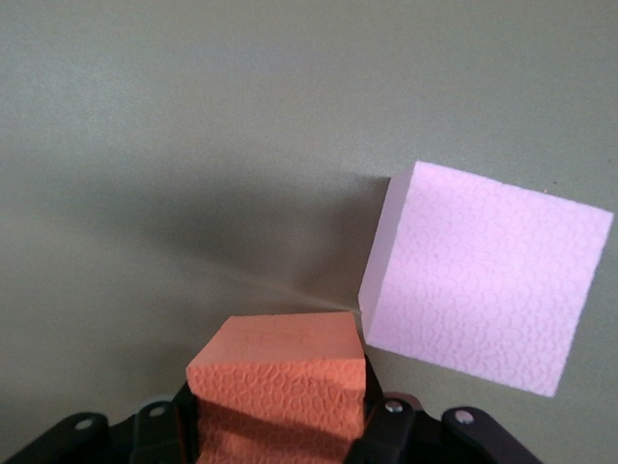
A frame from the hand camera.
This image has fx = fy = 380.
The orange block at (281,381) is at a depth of 11.7 cm.
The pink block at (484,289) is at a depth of 11.3 cm.
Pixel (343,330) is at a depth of 14.3 cm.
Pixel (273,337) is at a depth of 13.9 cm.
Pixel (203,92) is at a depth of 17.5 cm.
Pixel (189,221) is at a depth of 17.9 cm.
